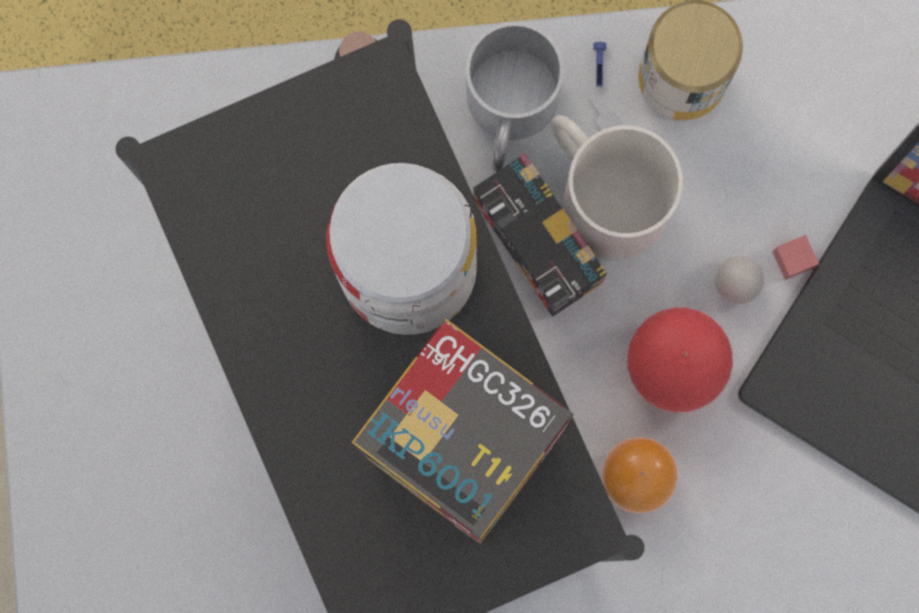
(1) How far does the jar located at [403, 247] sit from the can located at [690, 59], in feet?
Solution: 2.1
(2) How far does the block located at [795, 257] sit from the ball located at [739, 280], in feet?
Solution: 0.2
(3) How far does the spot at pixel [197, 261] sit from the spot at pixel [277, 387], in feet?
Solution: 0.3
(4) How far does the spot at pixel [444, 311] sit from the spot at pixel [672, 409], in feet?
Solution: 1.9
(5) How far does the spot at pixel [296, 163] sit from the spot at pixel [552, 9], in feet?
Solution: 4.2
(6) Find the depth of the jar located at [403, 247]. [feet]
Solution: 3.4
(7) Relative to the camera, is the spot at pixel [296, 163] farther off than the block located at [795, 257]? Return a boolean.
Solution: false
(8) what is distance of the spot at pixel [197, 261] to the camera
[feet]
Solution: 3.8
